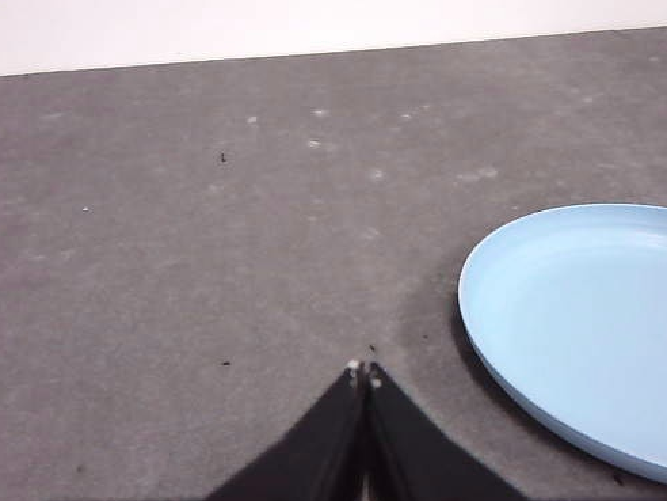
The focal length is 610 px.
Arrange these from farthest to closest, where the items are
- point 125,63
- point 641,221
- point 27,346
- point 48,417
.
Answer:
1. point 125,63
2. point 641,221
3. point 27,346
4. point 48,417

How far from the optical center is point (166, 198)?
0.45m

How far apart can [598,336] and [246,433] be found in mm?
179

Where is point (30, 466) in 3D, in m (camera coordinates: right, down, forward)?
(-0.125, 0.089, 0.261)

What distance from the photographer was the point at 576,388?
0.28 metres

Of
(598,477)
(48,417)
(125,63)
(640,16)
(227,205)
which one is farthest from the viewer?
(640,16)

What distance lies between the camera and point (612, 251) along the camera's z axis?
360mm

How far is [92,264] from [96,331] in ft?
0.22

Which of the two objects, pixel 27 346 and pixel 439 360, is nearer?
pixel 439 360

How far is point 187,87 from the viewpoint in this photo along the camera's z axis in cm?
65.7

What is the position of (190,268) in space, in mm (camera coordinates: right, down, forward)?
(-86, 11, 378)

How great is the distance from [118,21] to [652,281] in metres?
0.61

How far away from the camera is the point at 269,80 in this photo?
2.187 ft

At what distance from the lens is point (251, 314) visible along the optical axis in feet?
1.11

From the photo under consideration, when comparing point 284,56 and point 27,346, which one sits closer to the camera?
point 27,346

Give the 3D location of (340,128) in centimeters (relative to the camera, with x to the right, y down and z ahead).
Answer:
(0.7, -11.0, 55.6)

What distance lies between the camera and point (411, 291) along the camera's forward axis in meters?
0.35

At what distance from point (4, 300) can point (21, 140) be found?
24.4 cm

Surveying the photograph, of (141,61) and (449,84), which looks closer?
(449,84)

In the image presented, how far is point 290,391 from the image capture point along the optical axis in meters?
0.29

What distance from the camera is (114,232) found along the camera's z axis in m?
0.41

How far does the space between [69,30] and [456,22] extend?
0.45 metres

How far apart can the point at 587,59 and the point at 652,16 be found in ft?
0.60
